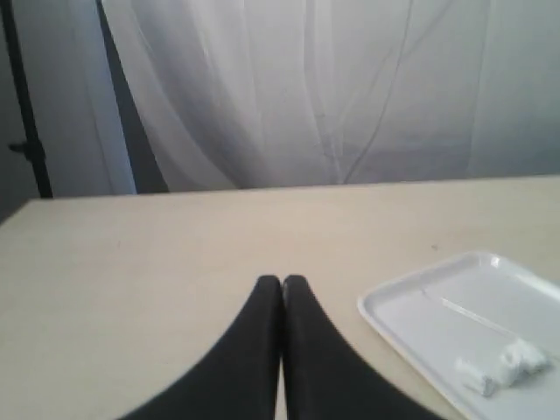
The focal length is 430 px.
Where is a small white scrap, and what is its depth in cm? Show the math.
Location: (473, 378)
Edges: (467, 387), (480, 369)
Size in pixels = √((480 − 467)² + (387 − 369)²) = 22 px
True size ≈ 1.7 cm
Distance = focal length × true size / size in pixels = 430 × 1.7 / 22 = 33.2 cm
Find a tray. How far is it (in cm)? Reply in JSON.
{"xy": [467, 305], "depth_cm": 42.7}
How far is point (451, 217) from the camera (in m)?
0.598
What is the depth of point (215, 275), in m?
0.499
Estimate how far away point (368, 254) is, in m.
0.524
